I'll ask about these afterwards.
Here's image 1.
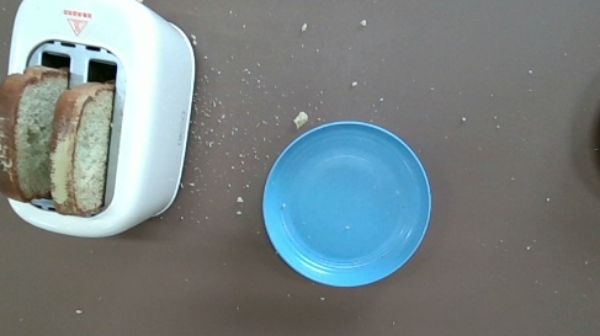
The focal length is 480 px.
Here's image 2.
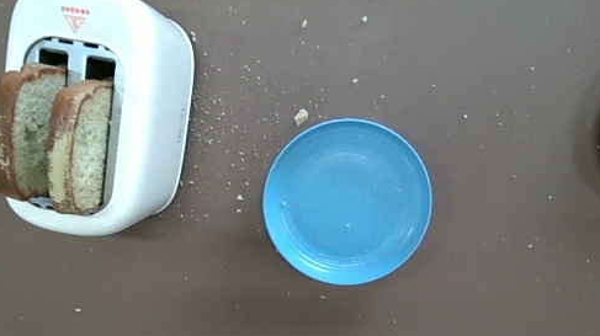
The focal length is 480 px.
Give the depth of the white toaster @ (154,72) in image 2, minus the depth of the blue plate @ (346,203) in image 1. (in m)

-0.163 metres.

